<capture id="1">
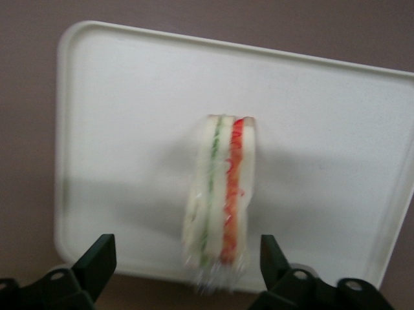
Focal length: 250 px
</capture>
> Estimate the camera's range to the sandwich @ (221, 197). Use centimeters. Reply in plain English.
In camera coordinates, the sandwich @ (221, 197) has a depth of 22.6 cm.
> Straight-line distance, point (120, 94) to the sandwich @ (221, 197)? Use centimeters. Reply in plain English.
The real-world distance between point (120, 94) and the sandwich @ (221, 197) is approximately 14.7 cm.
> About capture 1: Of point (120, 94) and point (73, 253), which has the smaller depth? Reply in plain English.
Checking point (120, 94) against point (73, 253), the one with less depth is point (120, 94).
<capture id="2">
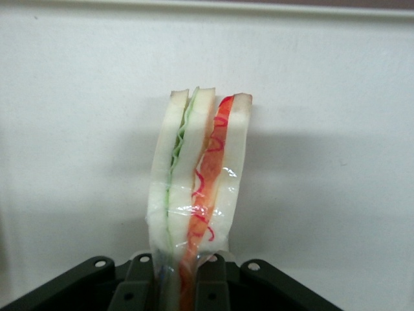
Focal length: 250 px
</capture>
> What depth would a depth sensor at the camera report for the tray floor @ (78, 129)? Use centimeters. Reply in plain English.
Relative to the camera, the tray floor @ (78, 129) sits at a depth of 18.1 cm.
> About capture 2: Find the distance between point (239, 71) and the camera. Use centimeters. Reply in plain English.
The camera is separated from point (239, 71) by 17.8 cm.
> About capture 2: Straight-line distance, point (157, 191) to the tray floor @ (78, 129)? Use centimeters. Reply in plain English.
The real-world distance between point (157, 191) and the tray floor @ (78, 129) is approximately 10.0 cm.
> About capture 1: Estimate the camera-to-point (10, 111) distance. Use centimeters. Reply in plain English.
Point (10, 111) has a depth from the camera of 26.6 cm.
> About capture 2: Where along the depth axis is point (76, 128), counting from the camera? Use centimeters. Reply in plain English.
The range from the camera to point (76, 128) is 18.1 cm.
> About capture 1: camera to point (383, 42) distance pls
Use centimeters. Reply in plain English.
The estimated depth of point (383, 42) from the camera is 24.3 cm.
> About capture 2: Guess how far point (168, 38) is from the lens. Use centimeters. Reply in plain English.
Along the camera's viewing axis, point (168, 38) is 17.1 cm out.
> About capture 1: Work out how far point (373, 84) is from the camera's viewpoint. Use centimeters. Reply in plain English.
The z-distance from the camera to point (373, 84) is 25.2 cm.
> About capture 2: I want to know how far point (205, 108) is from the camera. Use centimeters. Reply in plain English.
From where the picture was taken, point (205, 108) is about 13.4 cm away.
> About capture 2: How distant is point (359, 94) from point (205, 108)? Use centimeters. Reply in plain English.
Point (205, 108) and point (359, 94) sit about 12.7 cm from each other.
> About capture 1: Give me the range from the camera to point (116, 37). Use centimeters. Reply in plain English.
Measured from the camera, point (116, 37) is 24.5 cm away.
